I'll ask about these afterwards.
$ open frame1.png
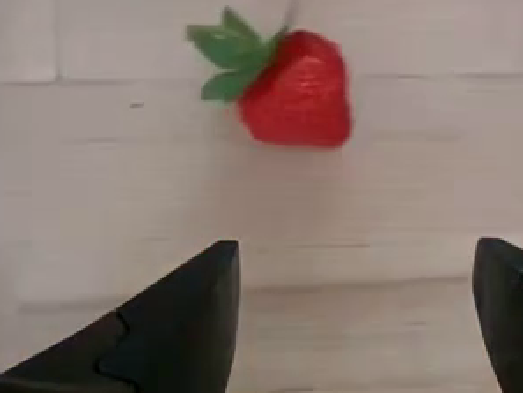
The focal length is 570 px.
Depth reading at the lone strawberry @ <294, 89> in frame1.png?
About 14.1 cm from the camera.
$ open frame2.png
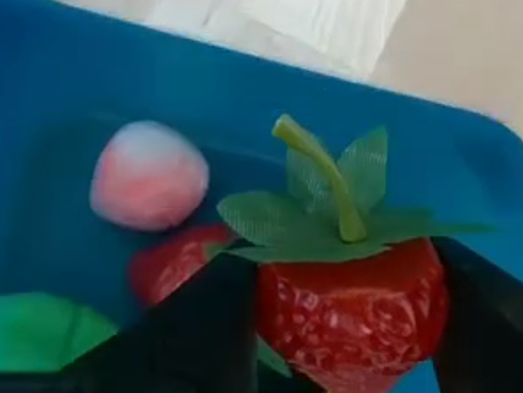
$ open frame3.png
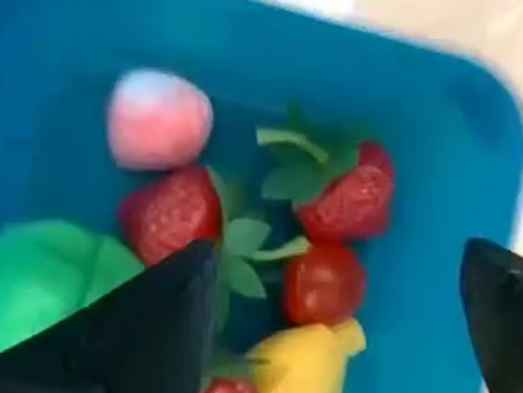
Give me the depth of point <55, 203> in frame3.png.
About 16.5 cm.
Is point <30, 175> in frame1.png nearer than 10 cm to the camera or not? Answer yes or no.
No
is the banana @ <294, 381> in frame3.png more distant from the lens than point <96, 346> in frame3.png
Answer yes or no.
Yes
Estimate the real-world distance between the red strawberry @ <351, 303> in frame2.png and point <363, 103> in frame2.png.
Around 4.5 cm, point to point.
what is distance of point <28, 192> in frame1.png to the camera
Close to 16.6 cm.
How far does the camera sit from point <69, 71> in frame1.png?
Looks like 16.5 cm.
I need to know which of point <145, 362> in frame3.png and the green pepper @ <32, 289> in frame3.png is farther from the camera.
The green pepper @ <32, 289> in frame3.png is further.
